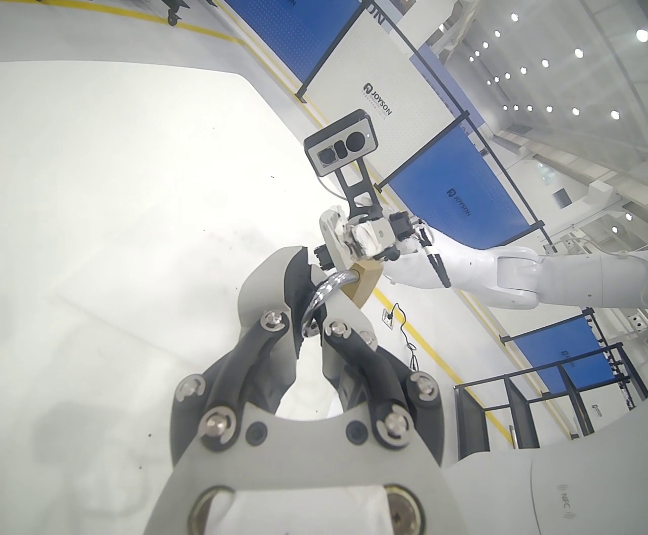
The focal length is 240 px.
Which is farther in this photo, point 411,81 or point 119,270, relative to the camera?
point 411,81

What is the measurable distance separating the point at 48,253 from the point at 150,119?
25.8 cm

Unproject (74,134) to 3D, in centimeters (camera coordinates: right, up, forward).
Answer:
(-28.3, 15.6, 26.2)

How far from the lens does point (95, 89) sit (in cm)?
30.5

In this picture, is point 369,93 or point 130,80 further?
point 369,93

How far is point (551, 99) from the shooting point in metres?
3.880

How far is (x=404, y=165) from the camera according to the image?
115.36 inches

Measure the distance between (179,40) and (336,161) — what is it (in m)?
2.554

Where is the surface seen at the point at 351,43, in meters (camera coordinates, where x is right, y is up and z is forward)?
(0.391, 2.367, 2.444)

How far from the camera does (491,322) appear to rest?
3.680 metres

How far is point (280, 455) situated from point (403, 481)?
3.1 cm

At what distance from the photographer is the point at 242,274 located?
33.4cm

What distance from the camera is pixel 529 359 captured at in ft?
12.155

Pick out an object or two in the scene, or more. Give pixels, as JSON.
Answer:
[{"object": "lock", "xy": [366, 283]}]

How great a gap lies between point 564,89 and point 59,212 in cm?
621.7

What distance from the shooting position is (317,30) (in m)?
2.465

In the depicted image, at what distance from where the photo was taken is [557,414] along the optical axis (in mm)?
3975

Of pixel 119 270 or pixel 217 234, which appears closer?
pixel 119 270
